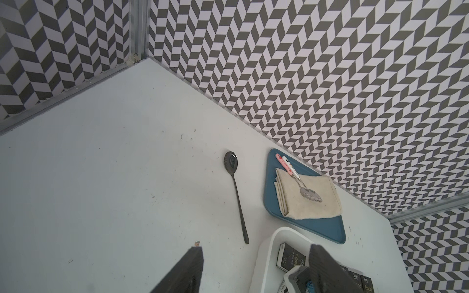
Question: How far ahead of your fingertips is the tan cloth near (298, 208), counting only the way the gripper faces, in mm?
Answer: Roughly 286 mm ahead of the tips.

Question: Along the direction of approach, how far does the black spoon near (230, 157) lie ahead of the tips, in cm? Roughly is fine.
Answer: Looks like 33 cm.

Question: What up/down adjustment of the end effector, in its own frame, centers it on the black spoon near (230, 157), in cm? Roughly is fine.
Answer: For the arm to point straight at the black spoon near (230, 157), its up/down shift in the gripper frame is 12 cm down.

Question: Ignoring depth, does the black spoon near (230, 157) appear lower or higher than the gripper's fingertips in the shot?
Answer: The black spoon near (230, 157) is higher in the shot.

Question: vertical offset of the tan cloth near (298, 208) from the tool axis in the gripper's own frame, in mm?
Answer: The up/down move of the end effector in its own frame that lines it up with the tan cloth near (298, 208) is 250 mm down.

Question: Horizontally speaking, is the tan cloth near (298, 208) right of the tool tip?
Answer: yep

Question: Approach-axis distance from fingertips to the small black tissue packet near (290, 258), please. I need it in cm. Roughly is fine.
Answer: The small black tissue packet near (290, 258): 17 cm.

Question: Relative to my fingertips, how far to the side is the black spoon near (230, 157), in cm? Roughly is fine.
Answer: Roughly 4 cm to the left for the black spoon near (230, 157).

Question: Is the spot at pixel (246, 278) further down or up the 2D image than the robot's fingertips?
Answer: The spot at pixel (246, 278) is further down in the 2D image.

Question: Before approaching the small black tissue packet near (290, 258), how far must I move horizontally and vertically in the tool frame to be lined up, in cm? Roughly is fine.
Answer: To line the gripper up with the small black tissue packet near (290, 258) in its own frame, it should move 10 cm to the right and 27 cm down.

